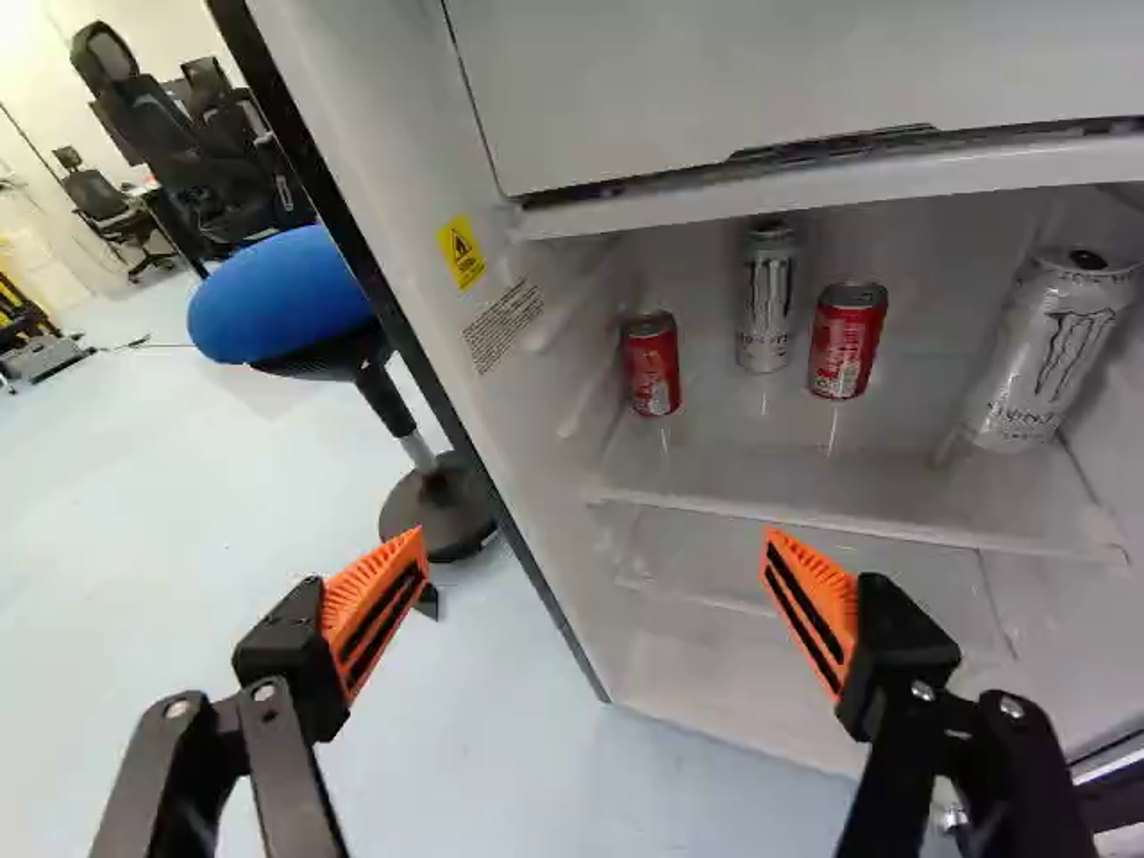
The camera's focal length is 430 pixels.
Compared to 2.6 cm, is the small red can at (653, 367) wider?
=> Yep.
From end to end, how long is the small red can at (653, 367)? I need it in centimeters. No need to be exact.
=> 11
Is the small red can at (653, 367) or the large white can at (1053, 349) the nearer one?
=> large white can
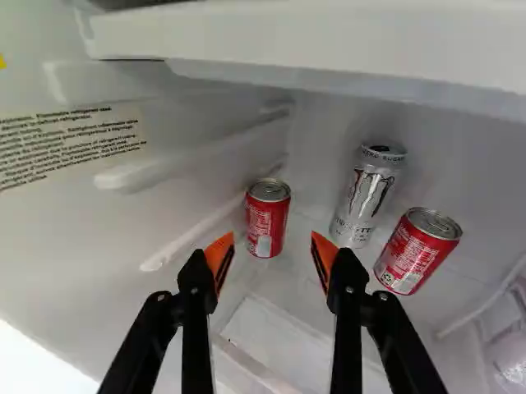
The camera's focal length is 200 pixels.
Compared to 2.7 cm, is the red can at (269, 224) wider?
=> Yep.
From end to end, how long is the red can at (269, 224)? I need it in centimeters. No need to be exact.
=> 11
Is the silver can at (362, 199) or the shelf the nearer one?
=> shelf
